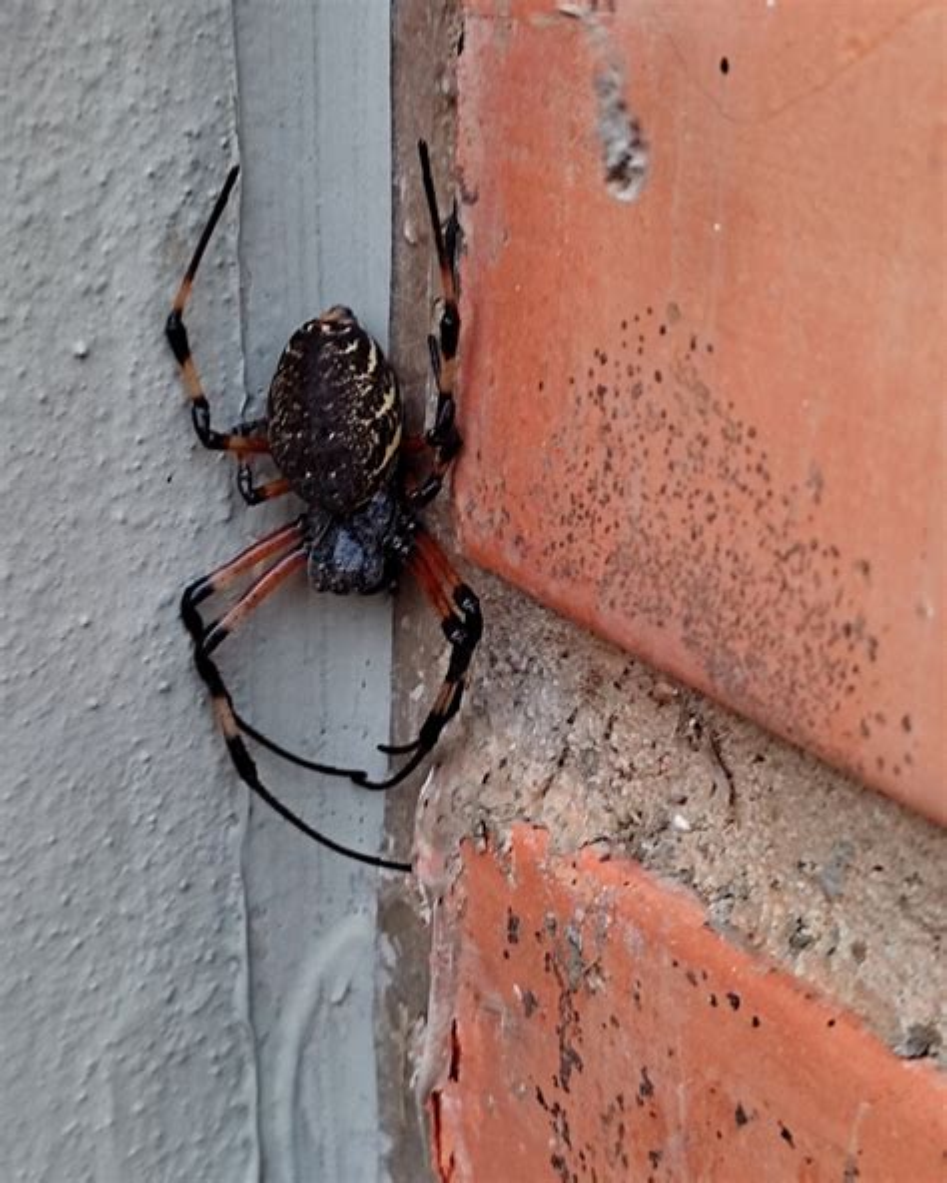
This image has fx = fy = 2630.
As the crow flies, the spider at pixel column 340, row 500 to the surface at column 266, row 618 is 0.5 inches.
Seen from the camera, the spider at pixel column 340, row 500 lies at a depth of 8.0 inches.
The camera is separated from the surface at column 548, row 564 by 7.2 inches.
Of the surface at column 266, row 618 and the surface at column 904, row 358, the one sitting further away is the surface at column 266, row 618.
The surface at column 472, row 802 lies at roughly 7.9 inches from the camera.
